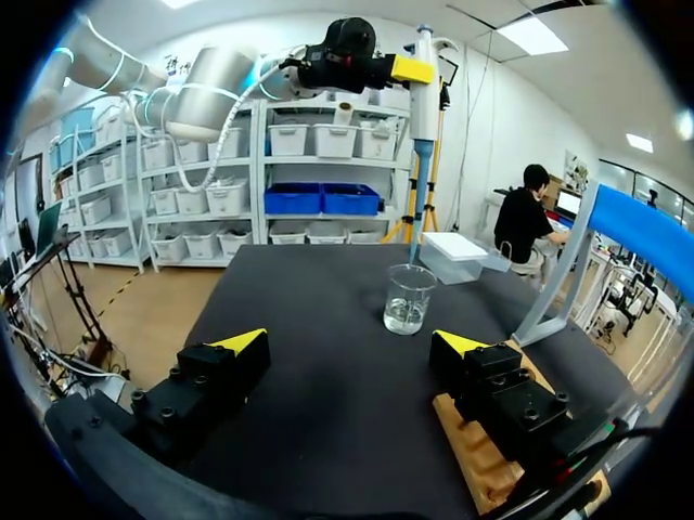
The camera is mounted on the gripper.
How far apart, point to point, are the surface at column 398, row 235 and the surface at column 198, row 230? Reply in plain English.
The distance is about 1934 millimetres.
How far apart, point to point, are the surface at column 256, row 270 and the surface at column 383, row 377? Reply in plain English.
The distance is about 323 millimetres.
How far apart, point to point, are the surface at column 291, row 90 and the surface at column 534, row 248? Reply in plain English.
The distance is about 1908 millimetres.
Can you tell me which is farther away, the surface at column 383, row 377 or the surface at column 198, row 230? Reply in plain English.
The surface at column 198, row 230, by depth.
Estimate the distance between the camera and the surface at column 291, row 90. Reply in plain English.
It's 269 millimetres away.
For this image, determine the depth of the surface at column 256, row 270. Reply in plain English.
About 434 millimetres from the camera.
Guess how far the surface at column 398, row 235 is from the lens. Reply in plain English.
About 2101 millimetres from the camera.
